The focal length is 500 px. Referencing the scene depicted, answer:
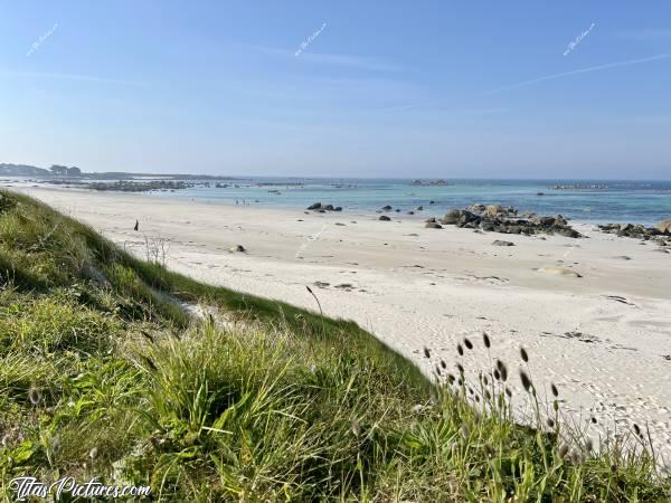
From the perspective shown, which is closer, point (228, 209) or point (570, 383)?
point (570, 383)

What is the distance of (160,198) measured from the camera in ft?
215

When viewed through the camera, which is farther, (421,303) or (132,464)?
(421,303)

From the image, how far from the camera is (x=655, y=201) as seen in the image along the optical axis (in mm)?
71750

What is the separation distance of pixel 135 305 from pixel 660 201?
82206mm

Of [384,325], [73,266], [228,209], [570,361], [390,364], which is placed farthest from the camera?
[228,209]

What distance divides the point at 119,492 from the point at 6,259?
5.21 meters

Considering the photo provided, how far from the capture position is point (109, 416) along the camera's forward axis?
3215mm

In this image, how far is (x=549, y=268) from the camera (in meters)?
21.1

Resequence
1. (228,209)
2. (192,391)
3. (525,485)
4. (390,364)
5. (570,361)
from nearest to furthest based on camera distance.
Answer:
(525,485) < (192,391) < (390,364) < (570,361) < (228,209)

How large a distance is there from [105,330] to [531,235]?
3450 cm

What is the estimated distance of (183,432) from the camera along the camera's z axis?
2959 millimetres

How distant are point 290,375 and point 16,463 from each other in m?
1.70

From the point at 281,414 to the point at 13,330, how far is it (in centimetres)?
303

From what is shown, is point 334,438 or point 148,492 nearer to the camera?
point 148,492

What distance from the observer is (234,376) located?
3.33 meters

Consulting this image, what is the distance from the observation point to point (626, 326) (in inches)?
505

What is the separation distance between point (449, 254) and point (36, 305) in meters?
21.8

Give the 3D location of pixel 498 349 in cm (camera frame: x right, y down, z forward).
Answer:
(336, 202, 1026)

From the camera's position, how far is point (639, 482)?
9.30ft

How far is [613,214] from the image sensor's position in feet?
175

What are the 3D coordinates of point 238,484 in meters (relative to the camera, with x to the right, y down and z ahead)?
(-0.52, 1.24, 2.65)

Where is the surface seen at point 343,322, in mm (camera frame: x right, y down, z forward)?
(167, 1418, 9914)
